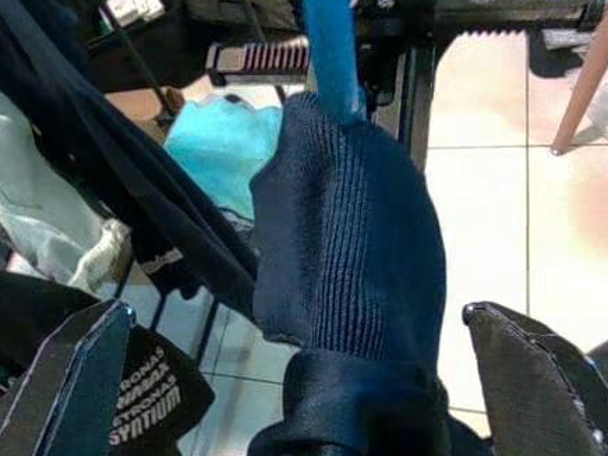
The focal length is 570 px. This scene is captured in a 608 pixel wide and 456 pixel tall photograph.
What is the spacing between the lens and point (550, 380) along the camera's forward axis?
8.6cm

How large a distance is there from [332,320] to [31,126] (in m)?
0.47

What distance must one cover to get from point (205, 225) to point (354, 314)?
1.590 feet

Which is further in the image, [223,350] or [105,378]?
[223,350]

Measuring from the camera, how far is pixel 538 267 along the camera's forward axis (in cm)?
111.5

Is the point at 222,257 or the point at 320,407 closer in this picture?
the point at 320,407

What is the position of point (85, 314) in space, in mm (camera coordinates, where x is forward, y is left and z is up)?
(99, 39, -16)

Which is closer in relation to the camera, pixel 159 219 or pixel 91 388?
pixel 91 388

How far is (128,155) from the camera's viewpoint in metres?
0.51

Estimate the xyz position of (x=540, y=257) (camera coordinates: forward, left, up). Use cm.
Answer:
(112.4, -45.3, -5.7)

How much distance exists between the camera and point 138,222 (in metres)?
0.58

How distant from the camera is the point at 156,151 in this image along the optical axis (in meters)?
0.54

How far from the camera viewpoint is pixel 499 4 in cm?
15.6

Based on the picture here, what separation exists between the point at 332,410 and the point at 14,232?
15.74 inches

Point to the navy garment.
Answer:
(352, 262)

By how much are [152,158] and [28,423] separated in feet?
1.56

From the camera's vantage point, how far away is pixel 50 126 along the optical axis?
502 millimetres

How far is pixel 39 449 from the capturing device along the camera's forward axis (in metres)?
0.07
